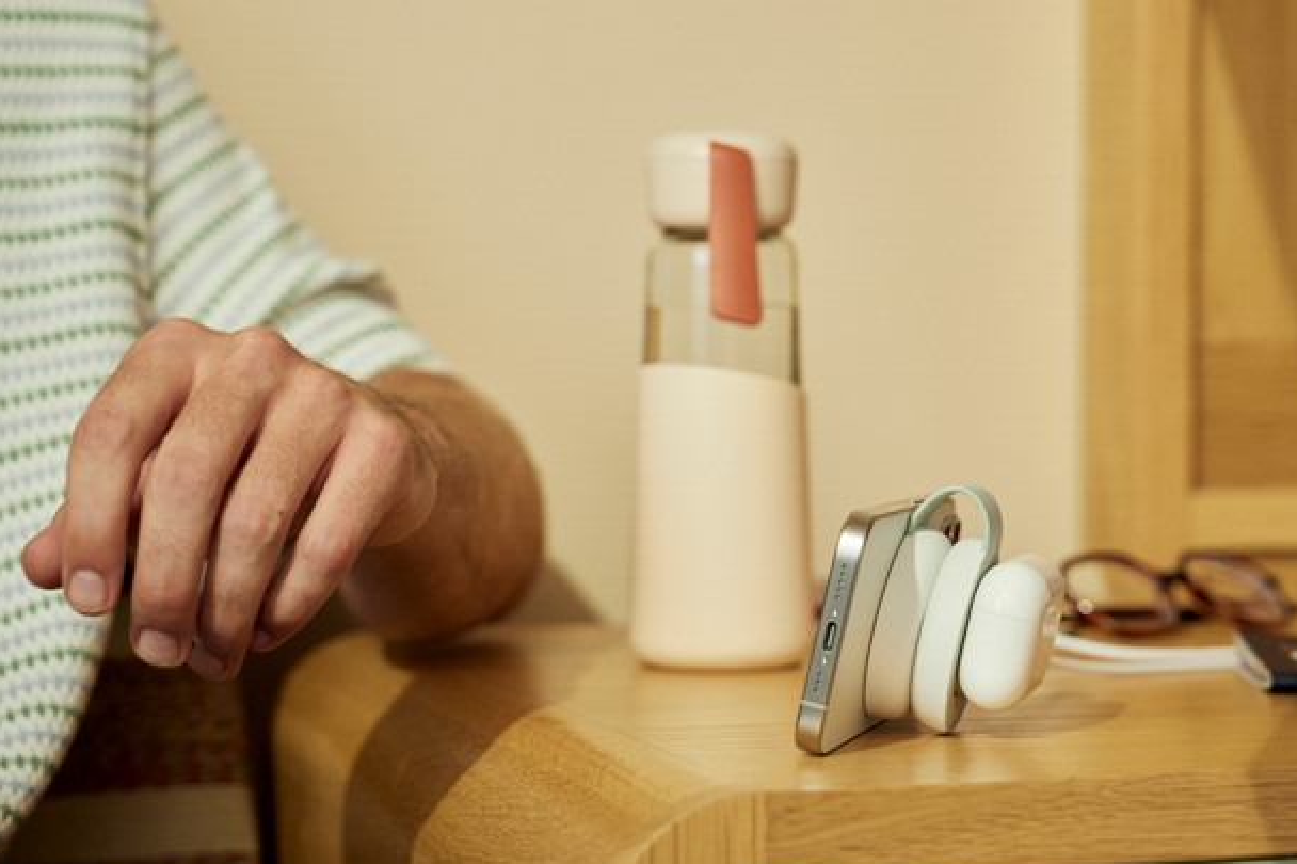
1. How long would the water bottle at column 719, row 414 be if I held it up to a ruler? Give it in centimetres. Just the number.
20.4
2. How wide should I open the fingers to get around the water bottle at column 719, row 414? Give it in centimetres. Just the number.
6.4
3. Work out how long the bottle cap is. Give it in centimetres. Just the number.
5.7
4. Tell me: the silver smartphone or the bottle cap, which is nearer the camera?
silver smartphone
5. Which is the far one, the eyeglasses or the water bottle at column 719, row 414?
eyeglasses
